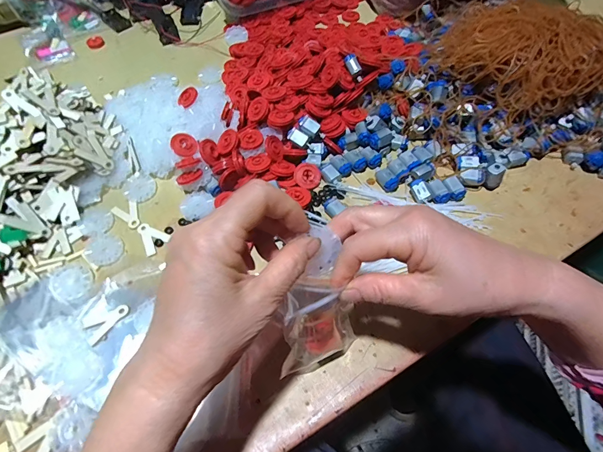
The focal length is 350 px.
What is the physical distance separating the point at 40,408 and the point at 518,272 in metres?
0.399

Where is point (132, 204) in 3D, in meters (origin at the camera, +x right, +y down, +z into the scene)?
(-0.207, -0.026, 0.428)

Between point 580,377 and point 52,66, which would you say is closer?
point 580,377

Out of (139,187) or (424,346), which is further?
(139,187)

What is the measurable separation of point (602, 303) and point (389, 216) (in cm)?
13.9

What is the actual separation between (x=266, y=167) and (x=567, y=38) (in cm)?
36.5

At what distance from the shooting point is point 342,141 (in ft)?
1.476

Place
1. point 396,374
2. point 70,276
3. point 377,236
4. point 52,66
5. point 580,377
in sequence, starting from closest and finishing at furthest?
1. point 377,236
2. point 580,377
3. point 396,374
4. point 70,276
5. point 52,66

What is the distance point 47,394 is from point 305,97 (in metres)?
0.426

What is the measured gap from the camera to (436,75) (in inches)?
17.78

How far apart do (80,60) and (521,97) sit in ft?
2.165

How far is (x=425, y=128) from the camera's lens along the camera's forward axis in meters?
0.445

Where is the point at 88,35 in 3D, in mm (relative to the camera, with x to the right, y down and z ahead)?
(-374, -335, 611)

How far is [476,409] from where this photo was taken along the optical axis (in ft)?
1.512

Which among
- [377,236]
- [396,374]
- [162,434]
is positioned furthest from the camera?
[396,374]

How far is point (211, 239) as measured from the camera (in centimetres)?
18.5

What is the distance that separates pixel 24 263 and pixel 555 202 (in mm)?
605

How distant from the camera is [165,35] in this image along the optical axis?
1.922 ft

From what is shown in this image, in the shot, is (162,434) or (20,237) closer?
(162,434)

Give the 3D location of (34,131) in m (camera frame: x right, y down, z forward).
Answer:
(-0.318, -0.113, 0.414)

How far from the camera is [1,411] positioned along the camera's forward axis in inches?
12.10

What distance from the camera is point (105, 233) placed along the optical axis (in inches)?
15.95

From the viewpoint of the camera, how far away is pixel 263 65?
51.4 cm
